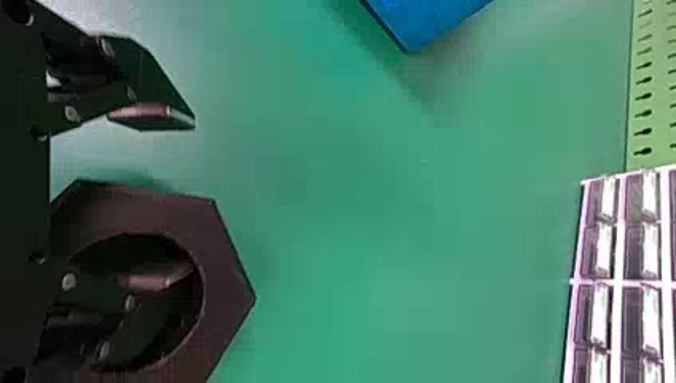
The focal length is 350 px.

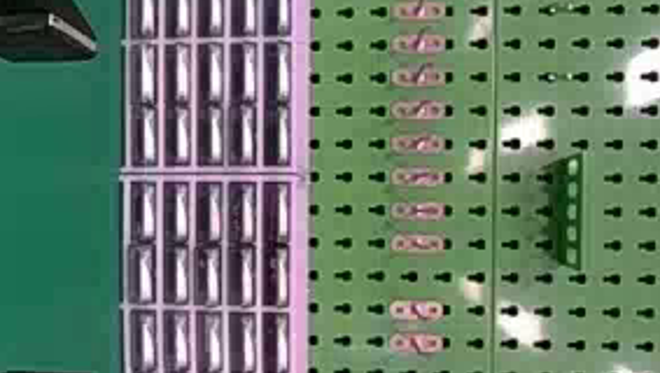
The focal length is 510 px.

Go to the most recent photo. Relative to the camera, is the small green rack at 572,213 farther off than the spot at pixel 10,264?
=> yes
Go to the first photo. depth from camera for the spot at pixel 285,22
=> about 8.4 inches
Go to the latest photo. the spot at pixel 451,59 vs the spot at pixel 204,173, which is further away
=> the spot at pixel 451,59
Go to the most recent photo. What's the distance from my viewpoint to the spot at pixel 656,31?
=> about 29.5 inches
